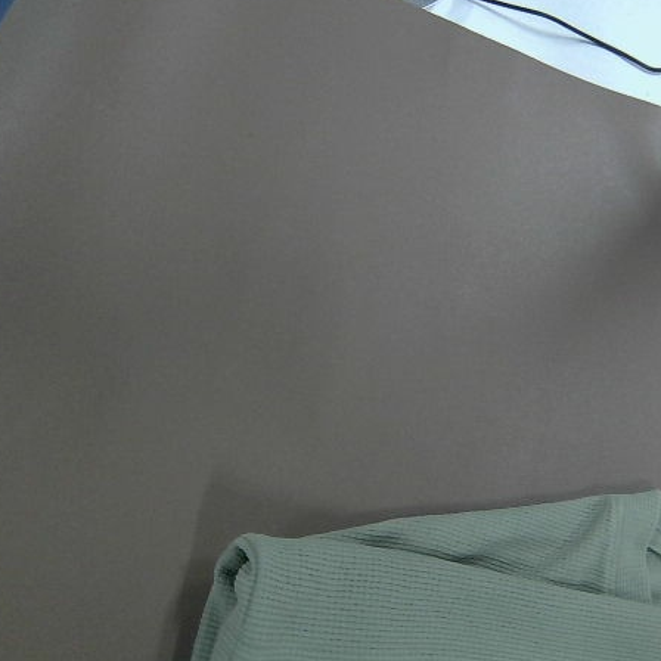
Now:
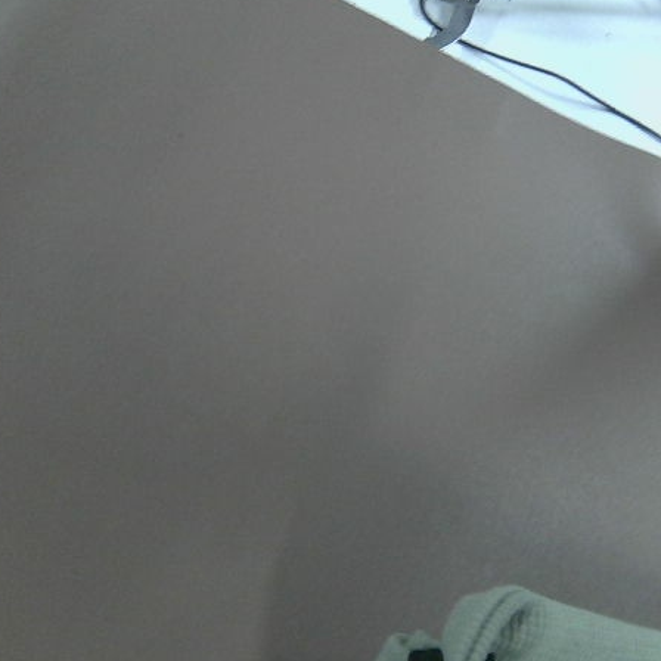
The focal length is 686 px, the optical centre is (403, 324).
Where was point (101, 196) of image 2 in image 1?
[200, 198]
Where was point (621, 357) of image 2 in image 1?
[635, 287]
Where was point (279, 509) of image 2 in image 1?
[387, 439]
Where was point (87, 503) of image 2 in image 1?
[245, 451]
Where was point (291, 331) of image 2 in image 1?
[372, 295]
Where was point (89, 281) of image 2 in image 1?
[207, 272]
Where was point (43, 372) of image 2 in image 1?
[189, 352]
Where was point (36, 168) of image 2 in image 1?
[142, 179]
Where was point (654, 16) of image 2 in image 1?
out of view
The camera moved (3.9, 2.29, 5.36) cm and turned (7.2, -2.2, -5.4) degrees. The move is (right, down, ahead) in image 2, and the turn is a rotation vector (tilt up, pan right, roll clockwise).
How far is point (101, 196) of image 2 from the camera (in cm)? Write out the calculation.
In image 1: (200, 198)
Lens distortion: small
Corrected for the turn = (200, 198) rotated by (-7.2, 2.2, 5.4) degrees = (240, 270)
Shift in x = 240 − 101 = 139 px
Pixels from centre = 240 − 403 = -163 px
Depth = (focal length × move right − pixels from centre × move ahead) / shift = (686 × 3.9 − (-163) × 5.36) / 139 = (2675.4 − (-873.68)) / 139 = 3549.08 / 139 = 25.5 cm
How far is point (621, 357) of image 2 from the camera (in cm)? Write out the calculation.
In image 1: (635, 287)
Lens distortion: small
Corrected for the turn = (635, 287) rotated by (-7.2, 2.2, 5.4) degrees = (664, 397)
Shift in x = 664 − 621 = 43 px
Pixels from centre = 664 − 403 = 261 px
Depth = (focal length × move right − pixels from centre × move ahead) / shift = (686 × 3.9 − 261 × 5.36) / 43 = (2675.4 − 1398.96) / 43 = 1276.44 / 43 = 29.7 cm
